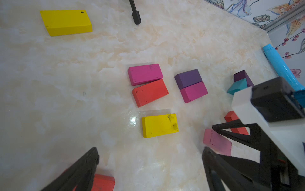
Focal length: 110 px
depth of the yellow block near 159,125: 0.17 meters
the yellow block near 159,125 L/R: right
